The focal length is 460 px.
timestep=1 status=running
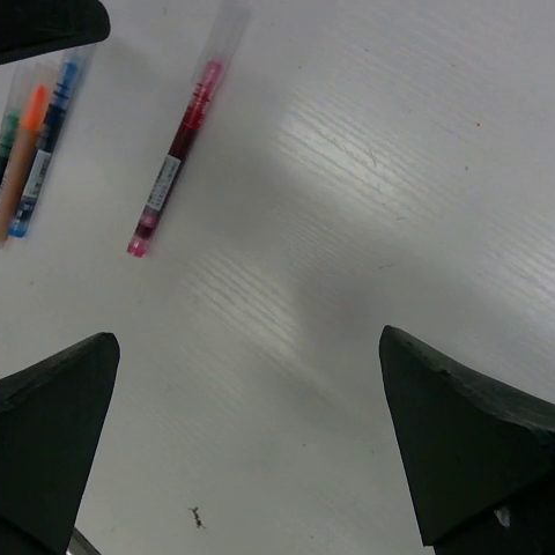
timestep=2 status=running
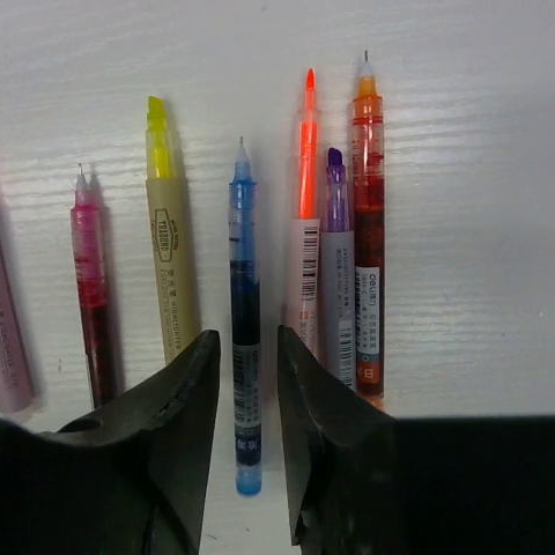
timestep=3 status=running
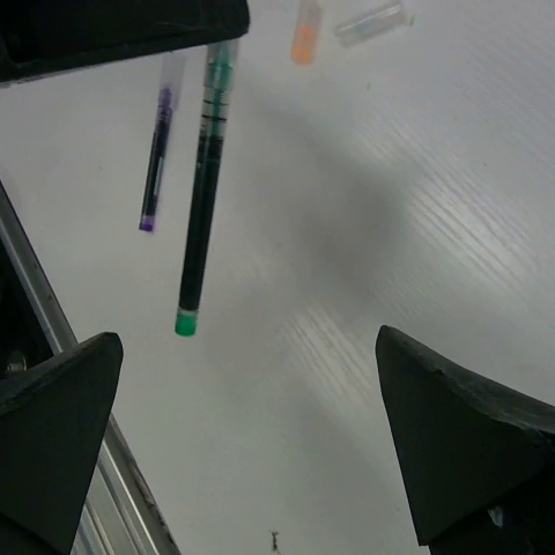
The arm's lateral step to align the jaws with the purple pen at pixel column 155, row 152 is 3 inches to the left.
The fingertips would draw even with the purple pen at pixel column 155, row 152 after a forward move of 9 inches.
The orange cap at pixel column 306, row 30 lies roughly 9 inches from the fingertips.
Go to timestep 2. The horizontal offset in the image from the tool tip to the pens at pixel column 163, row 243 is 1 inch to the left.
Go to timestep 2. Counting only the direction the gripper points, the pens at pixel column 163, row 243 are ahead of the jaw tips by 1 inch.
